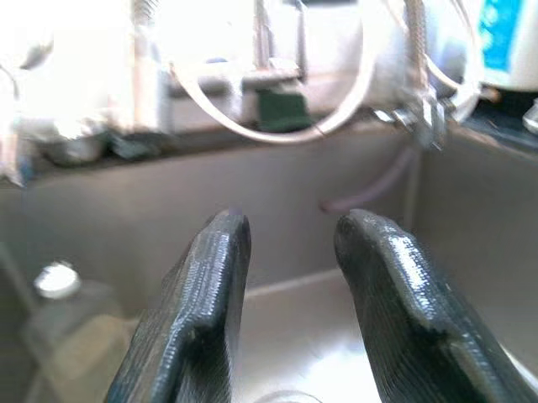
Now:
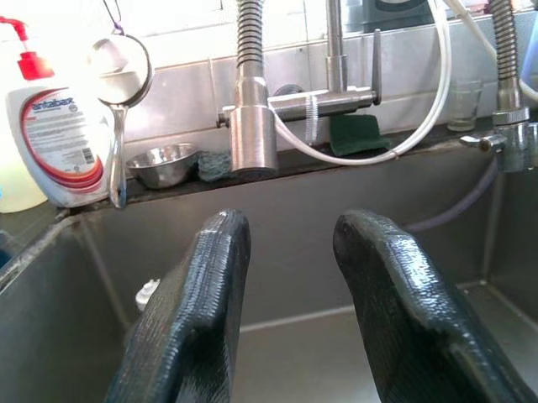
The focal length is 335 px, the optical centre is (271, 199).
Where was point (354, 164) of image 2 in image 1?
[280, 143]
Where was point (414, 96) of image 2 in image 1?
[339, 76]
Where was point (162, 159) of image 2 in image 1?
[72, 134]
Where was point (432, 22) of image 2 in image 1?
[355, 2]
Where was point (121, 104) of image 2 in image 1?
[18, 68]
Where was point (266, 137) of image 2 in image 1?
[157, 99]
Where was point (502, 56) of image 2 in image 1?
[414, 37]
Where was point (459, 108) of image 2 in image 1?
[382, 90]
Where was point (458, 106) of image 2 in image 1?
[381, 88]
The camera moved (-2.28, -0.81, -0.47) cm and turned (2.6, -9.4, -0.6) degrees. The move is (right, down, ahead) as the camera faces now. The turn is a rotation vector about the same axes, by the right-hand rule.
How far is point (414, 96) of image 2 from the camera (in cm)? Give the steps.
Match in image 1: (339, 76)
Lens distortion: small
Without the rotation = (339, 76) rotated by (-2.6, 9.4, 0.6) degrees = (398, 89)
Disparity in x = 398 - 414 = -16 px
Pixels from centre = 398 - 271 = 127 px
Depth = (focal length * move right - pixels from centre * move ahead) / disparity = (335 * (-2.28) - 127 * (-0.47)) / (-16) = (-763.8 - (-59.69)) / (-16) = -704.11 / (-16) = 44.0 cm
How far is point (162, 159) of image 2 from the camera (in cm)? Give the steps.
Match in image 1: (72, 134)
Lens distortion: small
Without the rotation = (72, 134) rotated by (-2.6, 9.4, 0.6) degrees = (142, 152)
Disparity in x = 142 - 162 = -20 px
Pixels from centre = 142 - 271 = -129 px
Depth = (focal length * move right - pixels from centre * move ahead) / disparity = (335 * (-2.28) - (-129) * (-0.47)) / (-20) = (-763.8 - 60.63) / (-20) = -824.43 / (-20) = 41.2 cm
